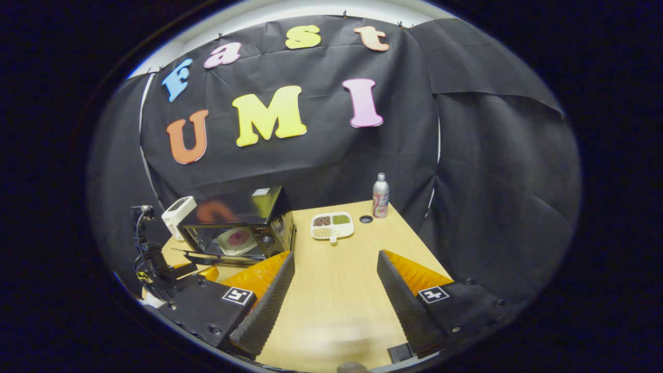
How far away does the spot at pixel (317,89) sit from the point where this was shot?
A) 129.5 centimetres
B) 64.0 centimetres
B
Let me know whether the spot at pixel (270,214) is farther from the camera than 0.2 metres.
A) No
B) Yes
B
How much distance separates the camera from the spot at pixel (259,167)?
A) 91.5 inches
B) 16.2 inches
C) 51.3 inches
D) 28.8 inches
D
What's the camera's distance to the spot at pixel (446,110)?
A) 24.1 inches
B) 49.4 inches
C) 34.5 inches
A
